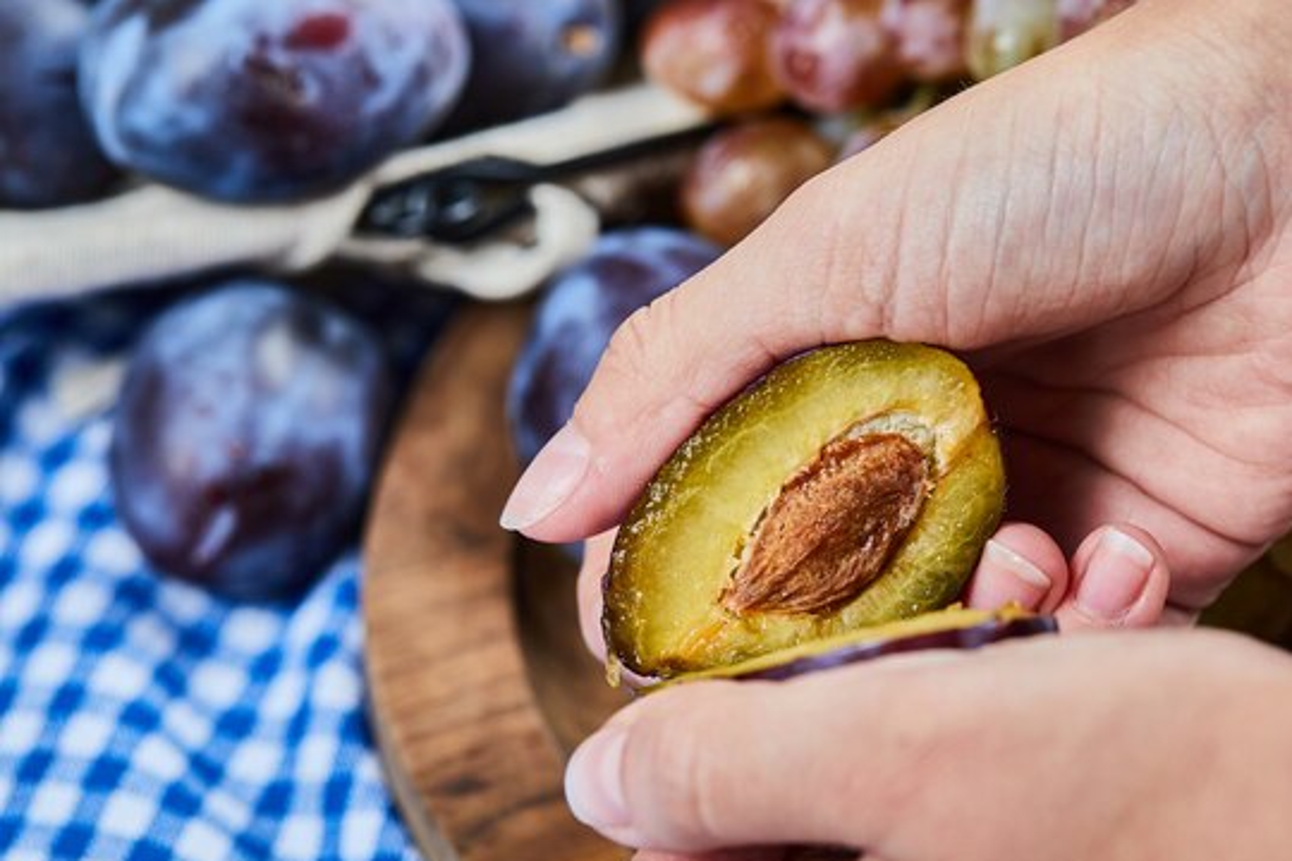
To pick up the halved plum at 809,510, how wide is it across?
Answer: 31 millimetres
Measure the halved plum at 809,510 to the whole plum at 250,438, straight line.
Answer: 121 millimetres
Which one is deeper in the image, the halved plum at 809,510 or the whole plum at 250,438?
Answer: the whole plum
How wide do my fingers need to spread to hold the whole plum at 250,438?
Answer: 41 millimetres
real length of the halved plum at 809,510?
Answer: 51 millimetres
